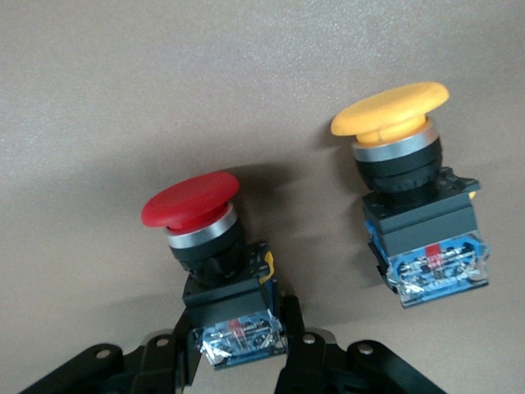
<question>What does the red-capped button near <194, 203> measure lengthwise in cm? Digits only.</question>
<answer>3.7</answer>
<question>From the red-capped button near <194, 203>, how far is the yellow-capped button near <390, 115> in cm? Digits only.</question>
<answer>7.1</answer>
